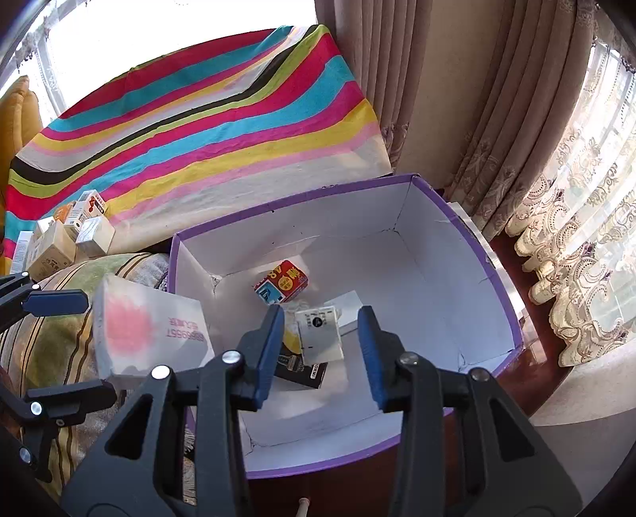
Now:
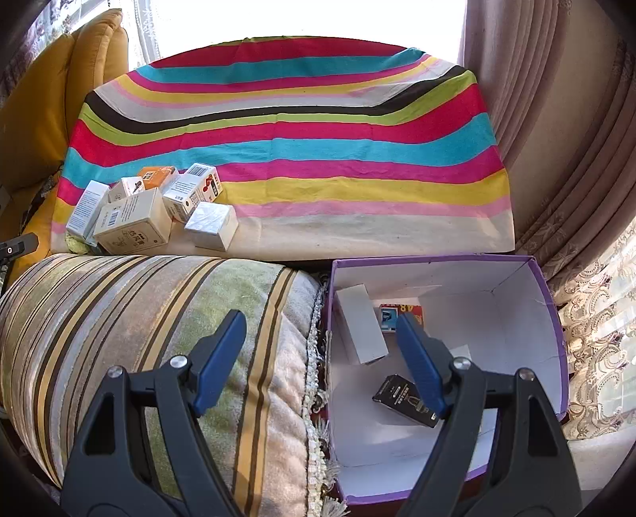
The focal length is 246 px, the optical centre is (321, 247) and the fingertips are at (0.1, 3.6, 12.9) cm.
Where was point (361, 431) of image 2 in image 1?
[268, 407]
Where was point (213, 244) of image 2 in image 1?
[96, 250]
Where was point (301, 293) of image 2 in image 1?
[147, 269]
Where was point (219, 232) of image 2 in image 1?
[94, 238]
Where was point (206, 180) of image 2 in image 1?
[90, 202]
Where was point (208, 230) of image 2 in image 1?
[86, 239]
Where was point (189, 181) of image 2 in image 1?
[79, 207]
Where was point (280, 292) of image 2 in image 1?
[127, 270]
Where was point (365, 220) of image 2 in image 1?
[208, 191]
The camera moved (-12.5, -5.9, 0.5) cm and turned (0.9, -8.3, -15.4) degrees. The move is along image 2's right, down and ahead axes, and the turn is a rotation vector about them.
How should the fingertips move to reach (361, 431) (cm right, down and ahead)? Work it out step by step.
Match in image 1: (268, 407)
Lens distortion: too large to triangulate
Depth ≈ 23.7 cm
Right of the camera ≈ 5.0 cm
Down from the camera ≈ 22.7 cm
Offset = (right, down, depth) - fingertips = (5.0, 22.7, 23.7) - (0.1, 3.6, 12.9) = (4.9, 19.1, 10.8) cm
Is that point where the fingertips would close? no
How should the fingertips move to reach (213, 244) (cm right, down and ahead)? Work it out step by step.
Match in image 1: (96, 250)
Lens distortion: too large to triangulate
Depth ≈ 24.2 cm
Right of the camera ≈ -11.5 cm
Down from the camera ≈ -0.3 cm
Offset = (right, down, depth) - fingertips = (-11.5, -0.3, 24.2) - (0.1, 3.6, 12.9) = (-11.6, -3.9, 11.3) cm
Is that point where the fingertips would close? no
